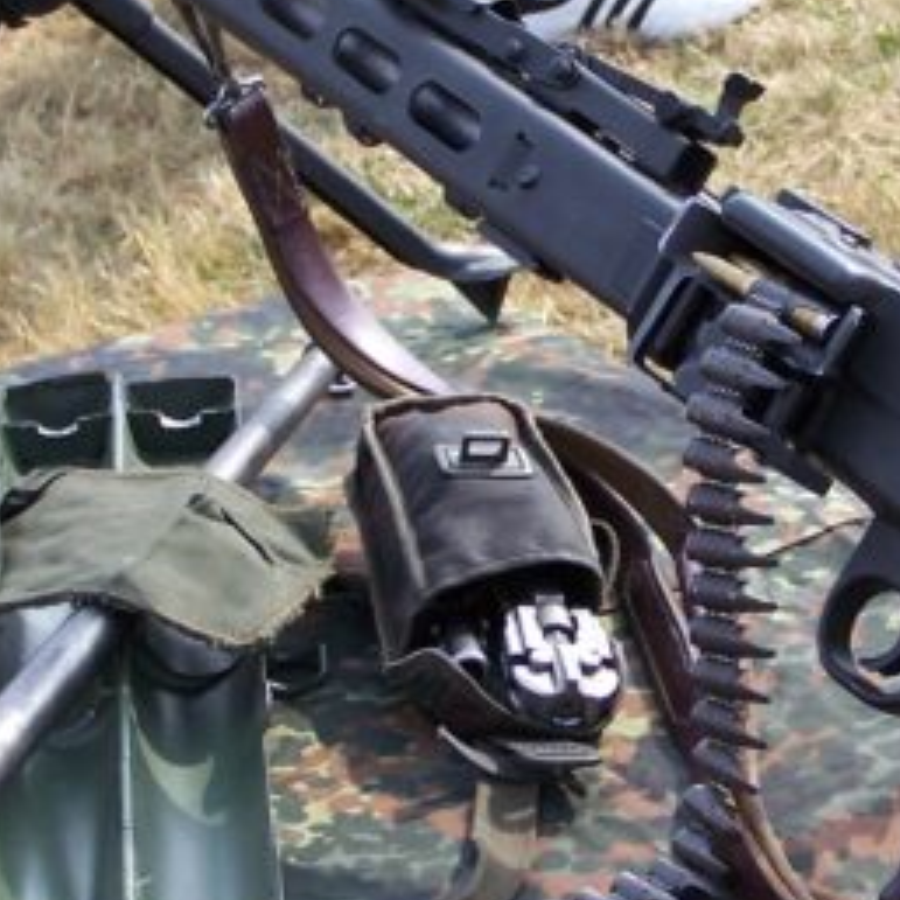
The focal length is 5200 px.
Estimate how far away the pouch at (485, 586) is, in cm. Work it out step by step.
Edges: (449, 394), (526, 778)
Real size ≈ 16.8 cm
Size in pixels = √((526 − 449)² + (778 − 394)²) = 392 px
Distance = focal length × real size / size in pixels = 5200 × 16.8 / 392 = 222.9 cm
